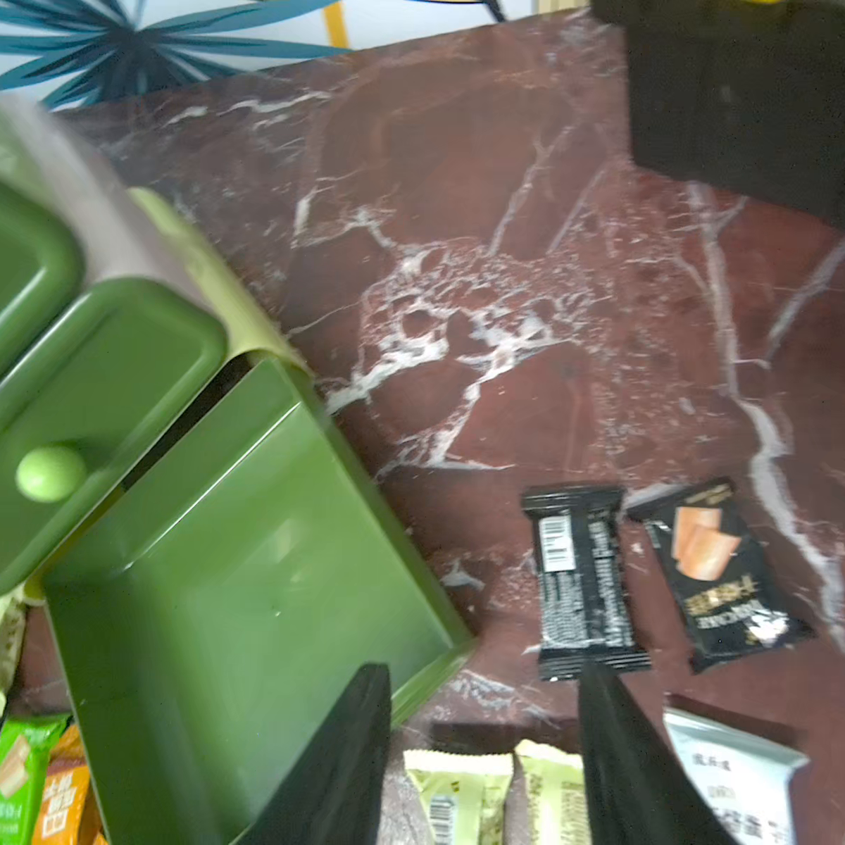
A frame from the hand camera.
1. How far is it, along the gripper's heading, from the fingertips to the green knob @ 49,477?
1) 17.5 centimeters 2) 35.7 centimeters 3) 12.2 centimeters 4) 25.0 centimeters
3) 12.2 centimeters
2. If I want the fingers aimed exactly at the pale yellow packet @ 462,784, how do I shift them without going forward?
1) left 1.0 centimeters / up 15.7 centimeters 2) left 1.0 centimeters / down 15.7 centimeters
2) left 1.0 centimeters / down 15.7 centimeters
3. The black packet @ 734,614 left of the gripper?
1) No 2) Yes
1) No
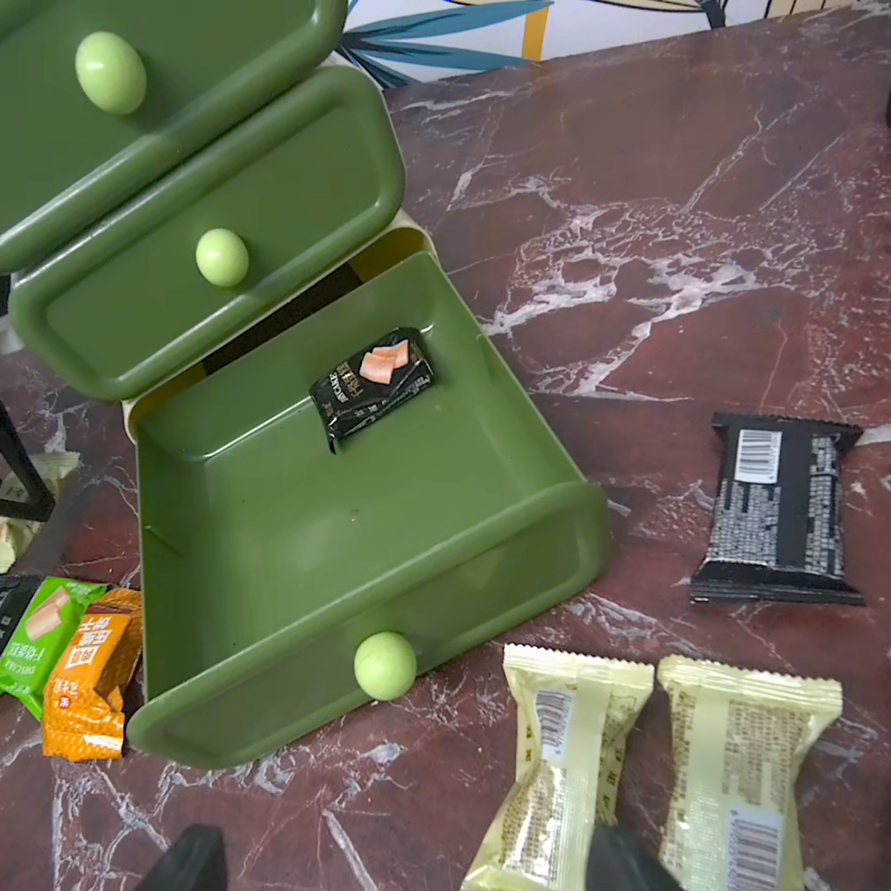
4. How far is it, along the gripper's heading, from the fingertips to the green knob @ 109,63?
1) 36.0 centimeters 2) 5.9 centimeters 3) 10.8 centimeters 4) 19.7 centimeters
4) 19.7 centimeters
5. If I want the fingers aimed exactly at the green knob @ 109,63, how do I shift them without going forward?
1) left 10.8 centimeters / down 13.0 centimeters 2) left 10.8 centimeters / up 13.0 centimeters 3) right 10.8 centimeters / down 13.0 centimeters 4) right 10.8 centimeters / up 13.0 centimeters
2) left 10.8 centimeters / up 13.0 centimeters
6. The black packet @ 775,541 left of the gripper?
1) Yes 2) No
2) No
